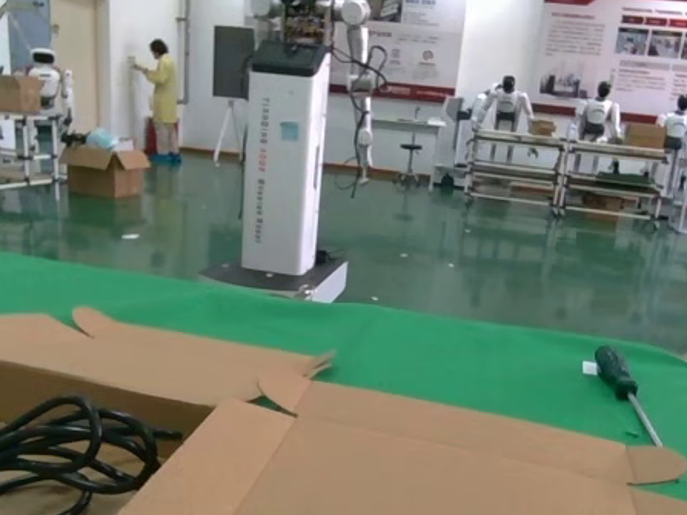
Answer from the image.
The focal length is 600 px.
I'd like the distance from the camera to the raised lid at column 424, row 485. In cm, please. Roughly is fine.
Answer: roughly 37 cm
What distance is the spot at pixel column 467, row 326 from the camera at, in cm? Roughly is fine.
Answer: roughly 78 cm
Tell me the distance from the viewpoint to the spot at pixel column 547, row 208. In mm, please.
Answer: roughly 6066 mm
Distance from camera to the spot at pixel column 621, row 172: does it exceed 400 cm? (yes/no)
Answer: yes
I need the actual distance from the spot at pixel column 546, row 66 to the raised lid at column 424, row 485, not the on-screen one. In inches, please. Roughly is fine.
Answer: roughly 259 in
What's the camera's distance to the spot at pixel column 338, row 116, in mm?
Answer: roughly 5784 mm
